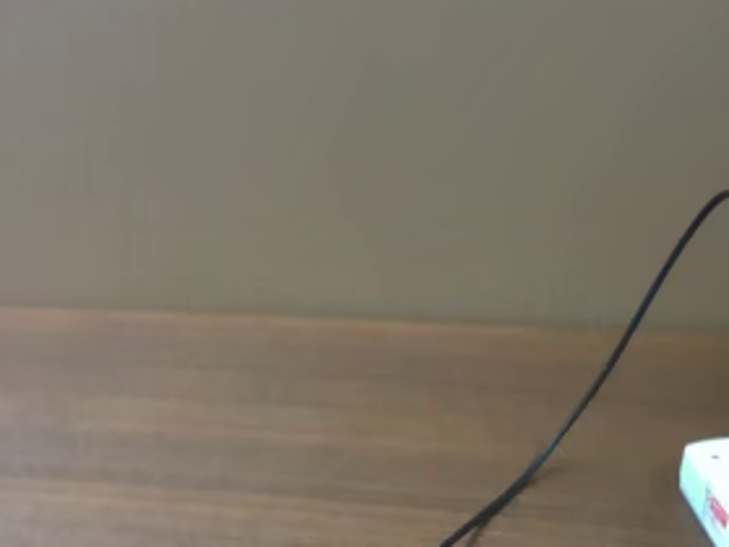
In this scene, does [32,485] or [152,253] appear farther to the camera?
[152,253]

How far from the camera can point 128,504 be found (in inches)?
17.35

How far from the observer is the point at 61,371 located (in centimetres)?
59.5

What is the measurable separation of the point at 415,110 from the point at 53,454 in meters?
0.32

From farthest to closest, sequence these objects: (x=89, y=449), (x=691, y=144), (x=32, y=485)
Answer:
(x=691, y=144)
(x=89, y=449)
(x=32, y=485)

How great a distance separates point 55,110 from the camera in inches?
25.60

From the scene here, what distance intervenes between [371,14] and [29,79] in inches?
10.16

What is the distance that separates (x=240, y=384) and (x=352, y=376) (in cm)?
7.4

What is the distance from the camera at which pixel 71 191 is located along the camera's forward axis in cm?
67.1

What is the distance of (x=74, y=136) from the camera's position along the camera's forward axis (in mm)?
654

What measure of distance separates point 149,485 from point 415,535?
0.15 meters

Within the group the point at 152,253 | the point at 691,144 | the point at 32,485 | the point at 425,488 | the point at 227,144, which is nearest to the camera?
the point at 425,488

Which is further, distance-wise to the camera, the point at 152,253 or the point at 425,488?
the point at 152,253

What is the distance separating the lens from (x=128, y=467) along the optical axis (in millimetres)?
474

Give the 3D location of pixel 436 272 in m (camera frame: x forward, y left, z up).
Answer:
(0.633, -0.055, 0.000)

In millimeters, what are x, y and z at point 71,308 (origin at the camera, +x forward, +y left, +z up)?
(703, 235, -30)

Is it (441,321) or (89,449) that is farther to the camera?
(441,321)

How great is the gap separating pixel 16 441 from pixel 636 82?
44.9 cm

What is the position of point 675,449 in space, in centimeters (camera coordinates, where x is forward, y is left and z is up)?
(45.4, -17.4, -9.8)

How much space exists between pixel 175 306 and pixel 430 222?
22.0 centimetres

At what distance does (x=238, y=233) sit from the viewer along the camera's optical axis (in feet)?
2.15

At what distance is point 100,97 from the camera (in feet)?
2.10

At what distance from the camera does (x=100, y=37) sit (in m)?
0.62
